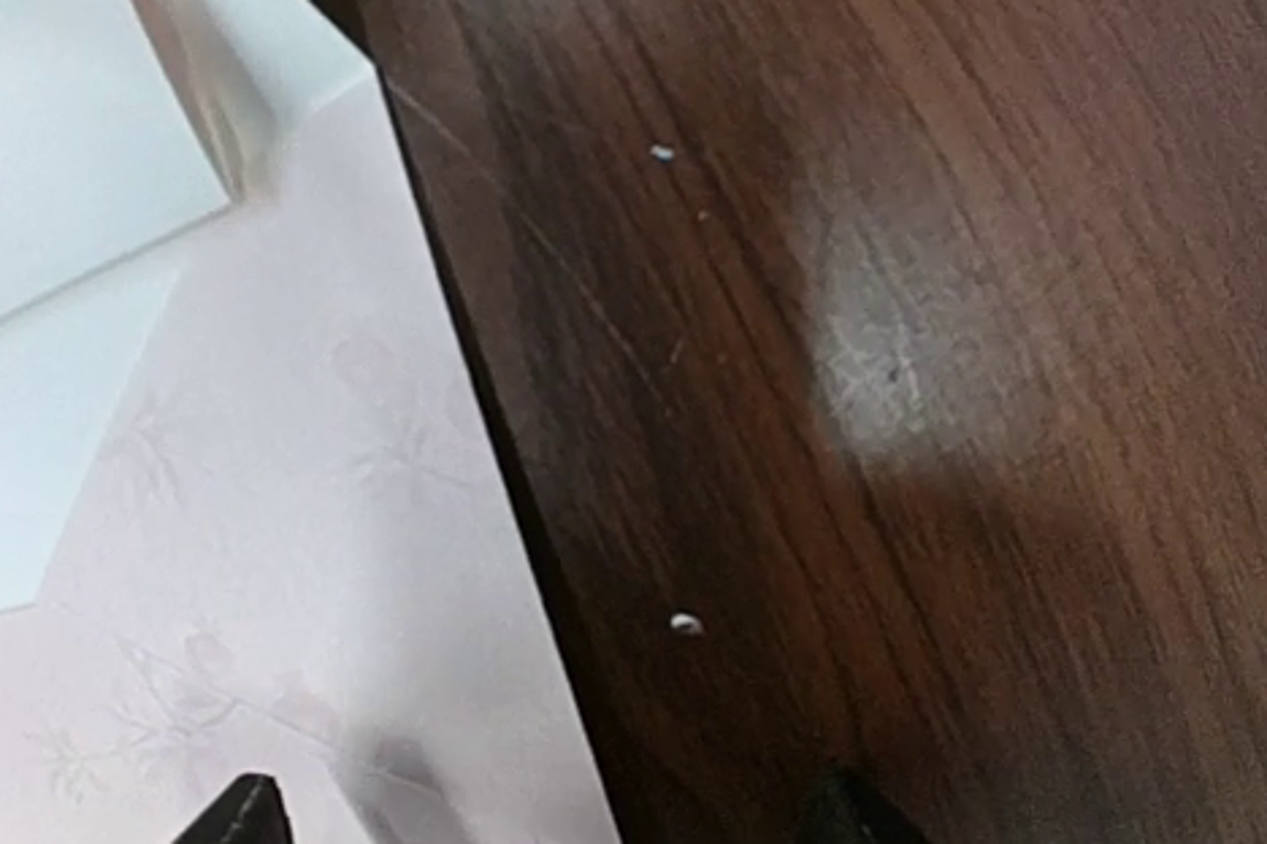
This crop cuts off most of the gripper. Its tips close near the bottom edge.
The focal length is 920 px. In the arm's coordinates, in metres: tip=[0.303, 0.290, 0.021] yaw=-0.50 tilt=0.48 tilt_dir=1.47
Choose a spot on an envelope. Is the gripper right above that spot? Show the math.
Envelope: pixel (50, 320)
Where the gripper would land: (561, 789)
Gap right in the image ~ -0.070 m
Gap up in the image ~ 0.059 m
Image right, in the arm's axes = (cos(yaw), sin(yaw)) = (cos(-0.50), sin(-0.50)) = (0.878, -0.479)
Image up, in the arm's axes = (-sin(yaw), cos(yaw)) = (0.479, 0.878)
Move = gap right * image right + gap up * image up = -0.070 * (0.878, -0.479) + 0.059 * (0.479, 0.878) = (-0.033, 0.085) m
New position = tip + move = (0.303, 0.290) + (-0.033, 0.085) = (0.270, 0.375) m
Distance to move = sqrt((-0.033)**2 + 0.085**2) = 0.091 m
Lined up (within 0.02 m)? 0.091 >= 0.02, so no
